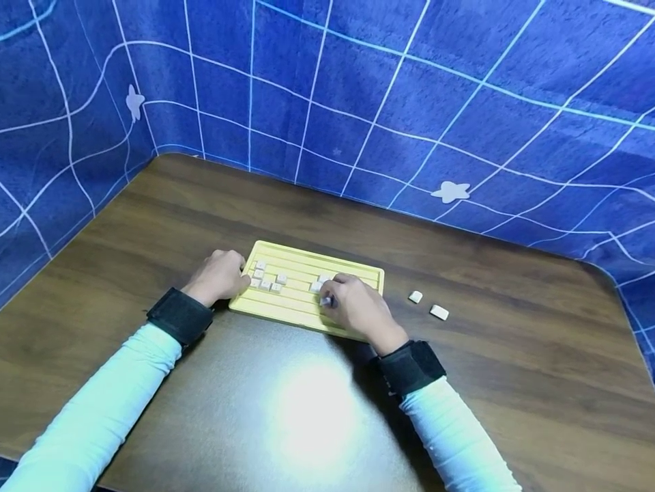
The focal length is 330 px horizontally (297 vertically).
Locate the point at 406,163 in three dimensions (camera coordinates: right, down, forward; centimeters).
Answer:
(13.3, -15.5, 55.6)

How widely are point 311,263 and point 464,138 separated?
319 millimetres

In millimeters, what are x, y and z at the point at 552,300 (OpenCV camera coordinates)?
(420, 112, 629)

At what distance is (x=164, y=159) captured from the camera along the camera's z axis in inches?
27.46

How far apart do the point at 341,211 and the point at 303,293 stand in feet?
0.77

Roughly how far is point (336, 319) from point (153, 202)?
0.42 m

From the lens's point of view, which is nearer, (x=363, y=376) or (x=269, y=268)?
(x=363, y=376)

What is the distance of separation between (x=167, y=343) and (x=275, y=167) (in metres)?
0.43

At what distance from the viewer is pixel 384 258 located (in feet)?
2.01

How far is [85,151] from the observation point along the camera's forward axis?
1.451 feet

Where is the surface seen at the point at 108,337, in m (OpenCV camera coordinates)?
(-0.301, 0.140, 0.433)

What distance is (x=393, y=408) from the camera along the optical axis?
46.0 cm

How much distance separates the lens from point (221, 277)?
1.390 feet

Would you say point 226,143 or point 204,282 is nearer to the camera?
point 204,282

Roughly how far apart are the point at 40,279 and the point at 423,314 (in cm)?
60.7

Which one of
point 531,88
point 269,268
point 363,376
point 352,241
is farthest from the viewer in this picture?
point 352,241

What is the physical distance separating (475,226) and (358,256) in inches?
10.36

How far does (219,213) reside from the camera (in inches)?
23.85

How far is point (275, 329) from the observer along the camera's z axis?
0.49 m

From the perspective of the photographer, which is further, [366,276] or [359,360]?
[366,276]

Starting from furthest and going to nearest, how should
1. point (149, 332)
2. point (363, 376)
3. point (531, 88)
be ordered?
1. point (363, 376)
2. point (531, 88)
3. point (149, 332)

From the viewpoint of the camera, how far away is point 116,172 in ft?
1.87

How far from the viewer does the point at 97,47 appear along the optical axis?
414 millimetres
